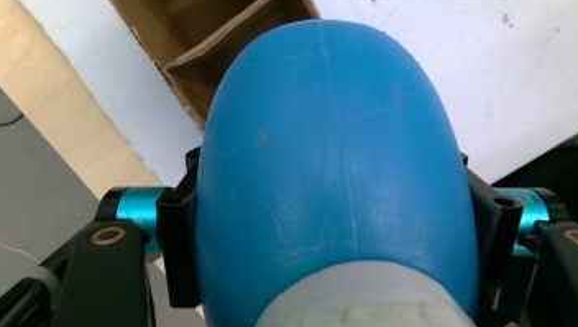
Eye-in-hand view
<question>Between the spot at (153, 53) and the spot at (132, 227), how far is it? Report lengths in centimetres. Don't use digits.</question>
<answer>Seventeen centimetres.</answer>
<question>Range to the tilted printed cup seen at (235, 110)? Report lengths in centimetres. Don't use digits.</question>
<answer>No tilted printed cup in this image.</answer>
<question>What is the depth value of the spot at (358, 179)? Report lengths in centimetres. Don't use digits.</question>
<answer>Seven centimetres.</answer>
<question>Find a bottle and give the pixel.</question>
<answer>(337, 184)</answer>
